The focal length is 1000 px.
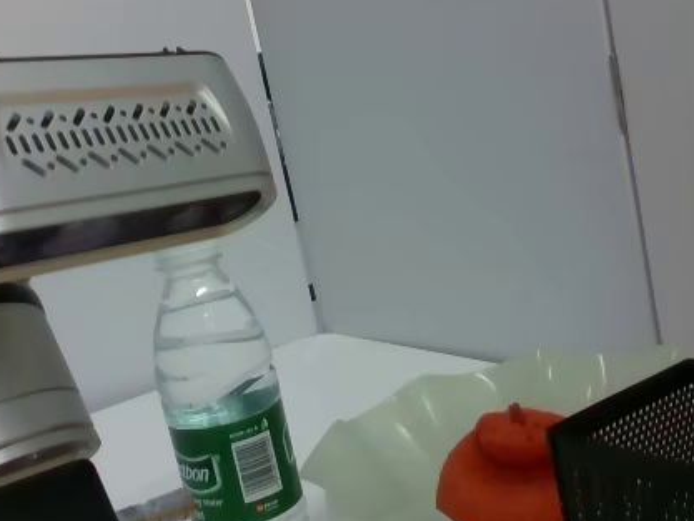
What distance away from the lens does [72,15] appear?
0.86 meters

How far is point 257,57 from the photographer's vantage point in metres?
0.94

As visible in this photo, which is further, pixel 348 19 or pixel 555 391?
pixel 348 19

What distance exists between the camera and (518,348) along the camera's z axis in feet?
2.48

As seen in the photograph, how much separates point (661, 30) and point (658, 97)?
3.8cm

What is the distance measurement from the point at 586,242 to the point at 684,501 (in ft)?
1.30

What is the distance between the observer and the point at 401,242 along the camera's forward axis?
84.0 centimetres

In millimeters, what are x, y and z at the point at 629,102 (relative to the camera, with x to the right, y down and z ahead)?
(167, -94, 608)

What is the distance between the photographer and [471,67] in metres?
0.71

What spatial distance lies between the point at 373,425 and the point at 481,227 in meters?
0.25

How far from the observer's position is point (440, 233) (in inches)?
31.25

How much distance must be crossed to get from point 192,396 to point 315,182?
46.0 cm

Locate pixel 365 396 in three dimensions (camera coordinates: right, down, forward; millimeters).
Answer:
(14, 103, 759)

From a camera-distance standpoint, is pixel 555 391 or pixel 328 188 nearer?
pixel 555 391

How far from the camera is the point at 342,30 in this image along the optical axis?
0.83 metres

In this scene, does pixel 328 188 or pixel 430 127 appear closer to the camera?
pixel 430 127

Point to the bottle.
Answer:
(230, 423)

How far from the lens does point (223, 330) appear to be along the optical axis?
49.4cm
